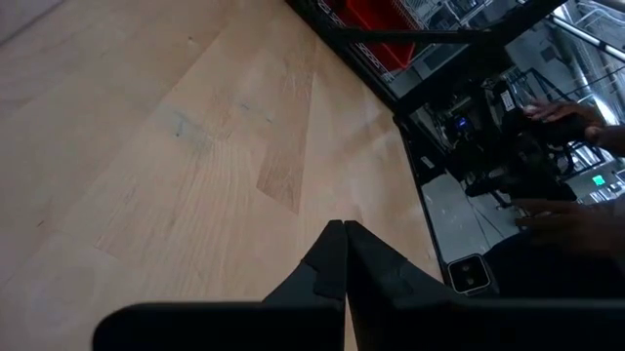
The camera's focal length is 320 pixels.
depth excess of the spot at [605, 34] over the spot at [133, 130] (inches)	97.8
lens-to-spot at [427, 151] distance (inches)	30.5
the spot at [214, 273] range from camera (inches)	6.6
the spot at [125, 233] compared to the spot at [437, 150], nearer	spot at [125, 233]
